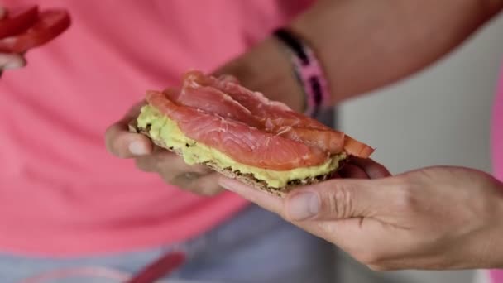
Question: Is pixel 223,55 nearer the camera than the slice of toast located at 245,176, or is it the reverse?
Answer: The nearer one is the slice of toast located at 245,176.

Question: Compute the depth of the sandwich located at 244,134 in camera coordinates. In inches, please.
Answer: Depth: 20.8 inches.

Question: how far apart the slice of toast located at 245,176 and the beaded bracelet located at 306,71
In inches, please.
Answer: It's about 6.9 inches.

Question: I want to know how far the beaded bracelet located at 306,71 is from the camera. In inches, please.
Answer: I'd say 27.2 inches.

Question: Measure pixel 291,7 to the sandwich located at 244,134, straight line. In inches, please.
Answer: About 9.3 inches, straight-line.

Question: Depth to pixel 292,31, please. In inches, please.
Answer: 27.7 inches from the camera.

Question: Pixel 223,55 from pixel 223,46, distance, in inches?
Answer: It comes to 0.2 inches.

